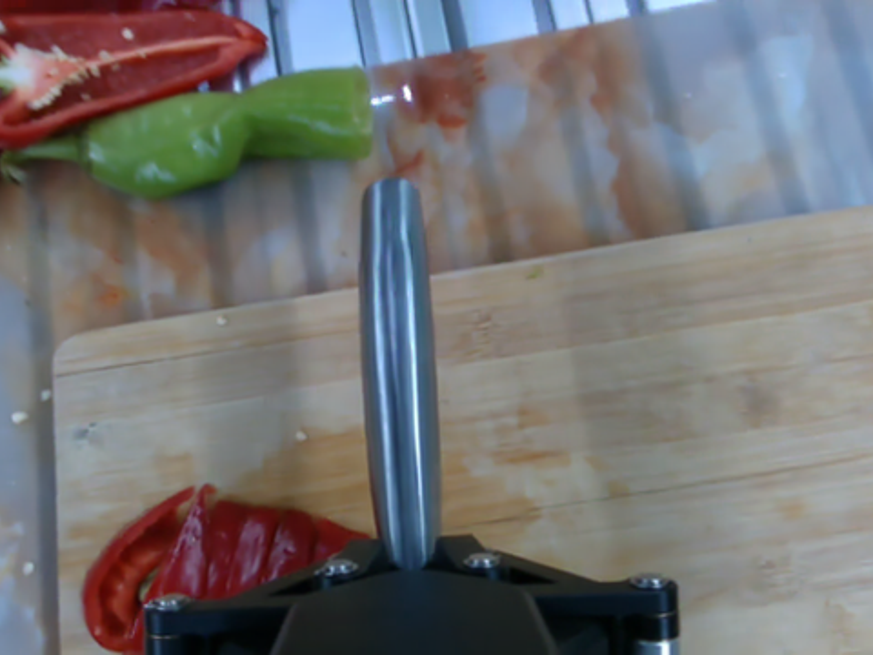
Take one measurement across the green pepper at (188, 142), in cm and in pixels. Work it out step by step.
Real size ~ 4.0 cm
Edges: (179, 95), (197, 186)
Size in pixels = sqrt((197 - 179)**2 + (186 - 95)**2) = 93 px
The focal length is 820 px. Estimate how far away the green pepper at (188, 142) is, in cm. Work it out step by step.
Distance from the camera = focal length * real size / size in pixels = 820 * 4.0 / 93 = 35.3 cm
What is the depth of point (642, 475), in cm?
30.0
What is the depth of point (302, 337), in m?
0.326
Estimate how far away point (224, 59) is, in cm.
37.0
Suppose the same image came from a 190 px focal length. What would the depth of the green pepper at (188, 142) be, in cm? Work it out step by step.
Distance from the camera = focal length * real size / size in pixels = 190 * 4.0 / 93 = 8.2 cm
